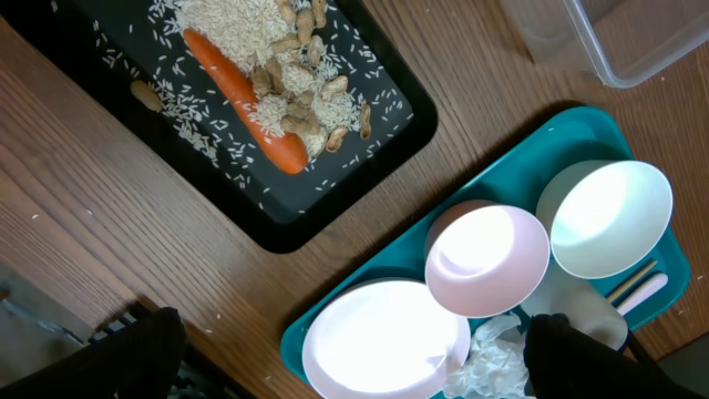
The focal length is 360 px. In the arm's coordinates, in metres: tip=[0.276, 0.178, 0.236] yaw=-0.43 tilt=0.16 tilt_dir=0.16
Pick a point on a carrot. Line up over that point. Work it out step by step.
Carrot: pixel (286, 153)
Where the gripper would land: (318, 142)
Offset right in the image ≈ -0.027 m
Offset up in the image ≈ -0.004 m
Image right, in the arm's axes = (cos(yaw), sin(yaw)) = (cos(-0.43), sin(-0.43)) = (0.909, -0.417)
Image up, in the arm's axes = (-sin(yaw), cos(yaw)) = (0.417, 0.909)
Move = offset right × image right + offset up × image up = -0.027 × (0.909, -0.417) + (-0.004) × (0.417, 0.909) = (-0.026, 0.008) m
Goal = tip + move = (0.276, 0.178) + (-0.026, 0.008) = (0.250, 0.186) m
Distance to move = √((-0.026)² + 0.008²) = 0.027 m
Lined up before the move (within 0.02 m)? 0.027 ≥ 0.02, so no
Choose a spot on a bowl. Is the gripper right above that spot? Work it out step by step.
Bowl: pixel (604, 205)
Where the gripper would land: (318, 142)
Offset right in the image ≈ 0.292 m
Offset up in the image ≈ -0.070 m
Image right, in the arm's axes = (cos(yaw), sin(yaw)) = (cos(-0.43), sin(-0.43)) = (0.909, -0.417)
Image up, in the arm's axes = (-sin(yaw), cos(yaw)) = (0.417, 0.909)
Move = offset right × image right + offset up × image up = 0.292 × (0.909, -0.417) + (-0.070) × (0.417, 0.909) = (0.236, -0.185) m
Goal = tip + move = (0.276, 0.178) + (0.236, -0.185) = (0.512, -0.007) m
Distance to move = √(0.236² + (-0.185)²) = 0.300 m
Lined up (within 0.02 m)? 0.300 ≥ 0.02, so no
